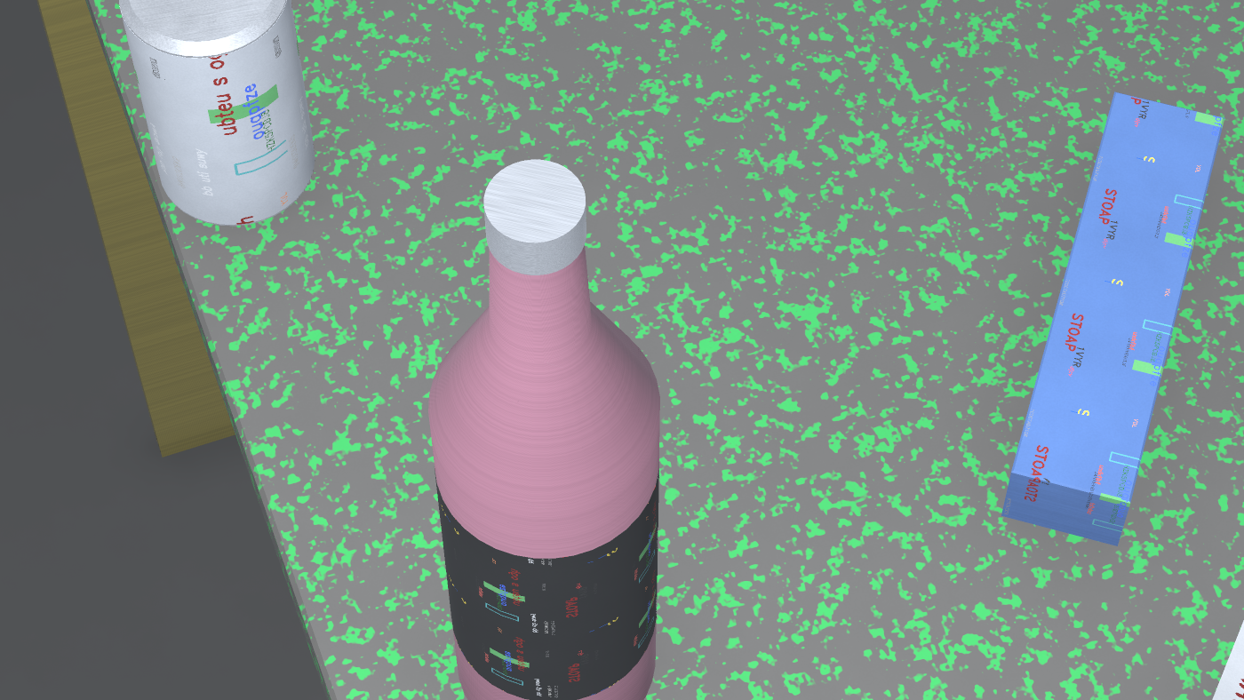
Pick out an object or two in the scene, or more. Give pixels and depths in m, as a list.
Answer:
- can (223, 104): 1.133 m
- bottle (547, 465): 0.914 m

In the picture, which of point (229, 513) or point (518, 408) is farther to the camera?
point (229, 513)

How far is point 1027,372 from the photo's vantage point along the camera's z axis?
116.9cm

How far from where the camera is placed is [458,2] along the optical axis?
1.272 meters

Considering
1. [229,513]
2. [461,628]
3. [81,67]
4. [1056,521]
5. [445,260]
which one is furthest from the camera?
[229,513]

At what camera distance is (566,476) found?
91.8cm

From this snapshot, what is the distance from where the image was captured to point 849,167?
1224 mm

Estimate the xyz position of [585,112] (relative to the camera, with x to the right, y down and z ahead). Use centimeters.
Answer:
(-1.6, -10.2, 124.0)

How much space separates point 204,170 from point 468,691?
0.247 metres

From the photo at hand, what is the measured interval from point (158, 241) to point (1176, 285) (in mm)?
896

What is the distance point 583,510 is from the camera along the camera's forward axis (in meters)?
0.931

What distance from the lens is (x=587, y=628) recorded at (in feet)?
3.287

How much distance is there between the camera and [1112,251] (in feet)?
3.795

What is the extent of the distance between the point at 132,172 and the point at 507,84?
616mm

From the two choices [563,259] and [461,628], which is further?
[461,628]

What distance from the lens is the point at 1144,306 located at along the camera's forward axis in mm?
1143

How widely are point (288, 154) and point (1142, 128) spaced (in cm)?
35.2

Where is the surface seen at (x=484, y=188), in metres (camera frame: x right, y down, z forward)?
(-0.058, -0.068, 1.218)
